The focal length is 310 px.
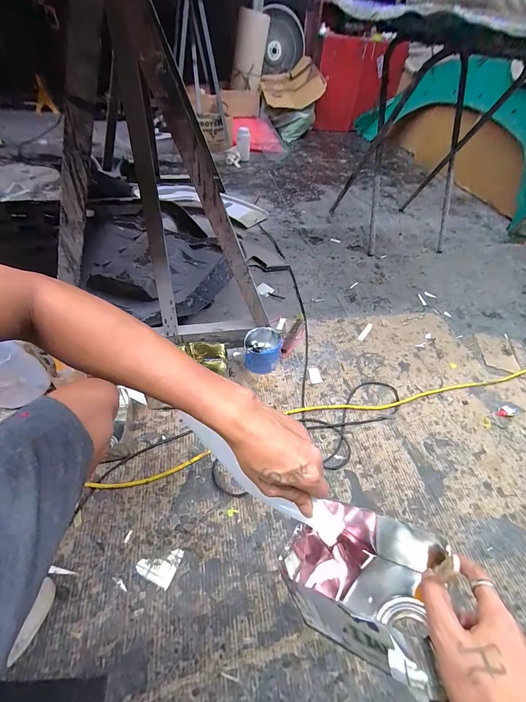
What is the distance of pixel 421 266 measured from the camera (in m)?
1.456

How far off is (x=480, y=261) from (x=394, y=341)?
906mm

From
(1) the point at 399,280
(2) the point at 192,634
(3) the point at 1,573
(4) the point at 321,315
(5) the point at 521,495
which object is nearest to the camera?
(3) the point at 1,573

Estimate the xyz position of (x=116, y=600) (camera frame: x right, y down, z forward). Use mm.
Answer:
(-280, 478, 592)

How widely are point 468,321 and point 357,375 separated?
0.595m

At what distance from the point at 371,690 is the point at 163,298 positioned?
1114mm

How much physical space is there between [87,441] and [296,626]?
1.717 feet

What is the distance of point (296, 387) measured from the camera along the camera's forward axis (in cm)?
96.1

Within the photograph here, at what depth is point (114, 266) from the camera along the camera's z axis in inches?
45.18

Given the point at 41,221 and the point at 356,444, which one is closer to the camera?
the point at 356,444

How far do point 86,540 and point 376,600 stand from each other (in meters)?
0.599

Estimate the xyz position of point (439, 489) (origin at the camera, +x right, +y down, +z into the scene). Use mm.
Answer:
(448, 353, 784)

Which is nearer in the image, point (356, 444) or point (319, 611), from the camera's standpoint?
point (319, 611)

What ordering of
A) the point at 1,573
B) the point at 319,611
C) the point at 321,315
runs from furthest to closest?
the point at 321,315, the point at 1,573, the point at 319,611

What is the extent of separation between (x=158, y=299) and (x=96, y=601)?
2.768ft

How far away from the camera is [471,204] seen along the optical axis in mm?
2037

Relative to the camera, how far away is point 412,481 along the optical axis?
0.797m

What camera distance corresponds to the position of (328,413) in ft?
2.946

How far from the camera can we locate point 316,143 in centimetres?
239.6

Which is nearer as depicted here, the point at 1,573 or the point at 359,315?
the point at 1,573

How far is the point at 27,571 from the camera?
40.1 cm

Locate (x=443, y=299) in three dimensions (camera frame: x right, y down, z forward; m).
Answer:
(0.768, -0.219, 1.311)

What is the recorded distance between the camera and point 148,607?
1.943 ft
